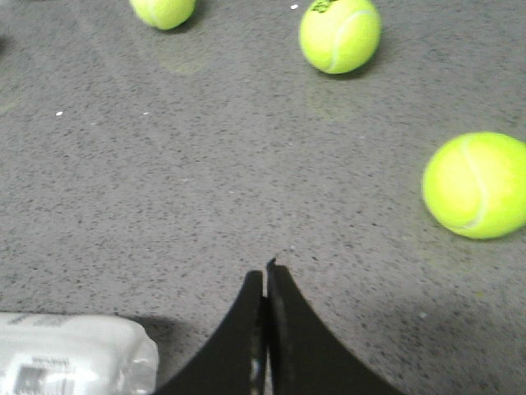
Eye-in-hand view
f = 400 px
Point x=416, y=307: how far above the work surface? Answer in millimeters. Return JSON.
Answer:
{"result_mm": 0}
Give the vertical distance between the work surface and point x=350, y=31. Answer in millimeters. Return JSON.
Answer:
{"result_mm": 53}
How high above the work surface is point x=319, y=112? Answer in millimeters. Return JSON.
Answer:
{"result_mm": 0}
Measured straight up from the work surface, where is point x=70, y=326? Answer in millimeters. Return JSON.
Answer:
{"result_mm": 60}
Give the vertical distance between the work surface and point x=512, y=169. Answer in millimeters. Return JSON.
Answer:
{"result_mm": 59}
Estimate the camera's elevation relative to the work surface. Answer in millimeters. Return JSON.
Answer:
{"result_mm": 269}
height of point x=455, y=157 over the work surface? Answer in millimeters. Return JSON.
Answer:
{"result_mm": 56}
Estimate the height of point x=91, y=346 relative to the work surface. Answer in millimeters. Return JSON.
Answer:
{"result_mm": 66}
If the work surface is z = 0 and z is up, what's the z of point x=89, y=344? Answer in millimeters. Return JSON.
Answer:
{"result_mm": 66}
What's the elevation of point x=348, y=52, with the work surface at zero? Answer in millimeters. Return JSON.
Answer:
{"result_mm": 39}
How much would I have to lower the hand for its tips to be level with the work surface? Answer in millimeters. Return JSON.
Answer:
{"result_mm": 155}
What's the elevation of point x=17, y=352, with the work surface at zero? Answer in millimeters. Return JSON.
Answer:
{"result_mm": 71}
